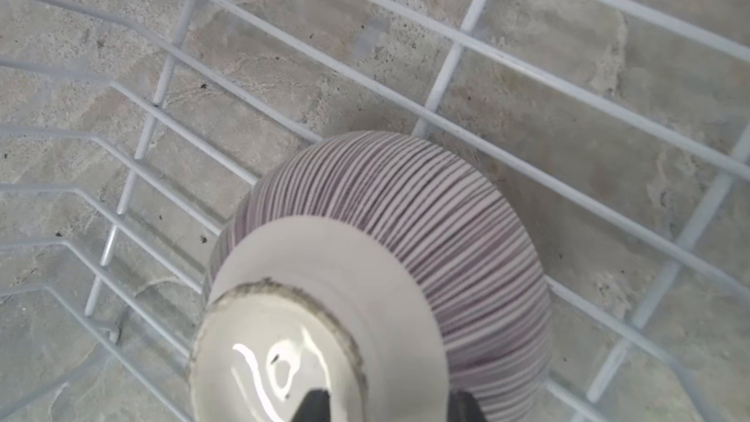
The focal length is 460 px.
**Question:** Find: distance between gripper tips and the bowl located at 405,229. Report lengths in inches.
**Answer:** 1.5

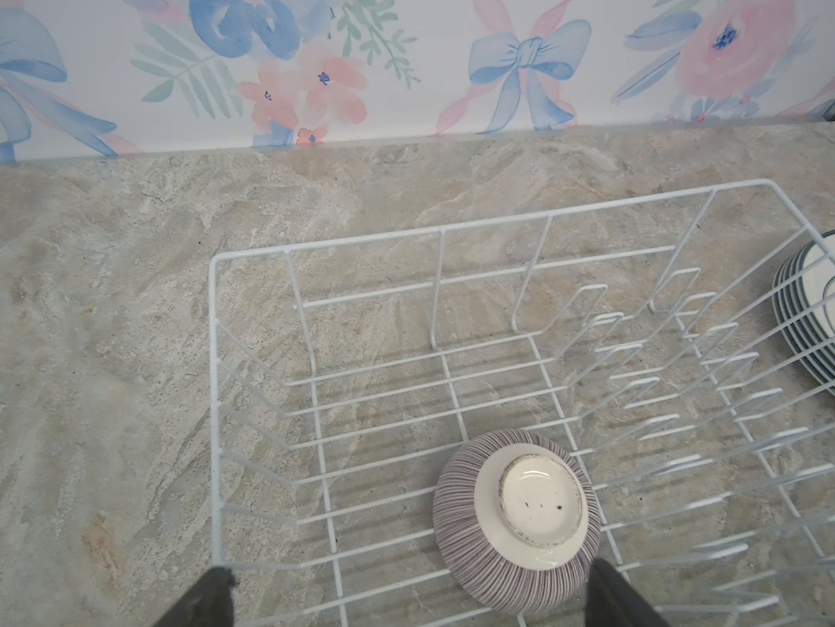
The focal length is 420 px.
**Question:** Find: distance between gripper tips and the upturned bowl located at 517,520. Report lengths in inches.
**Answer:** 6.7

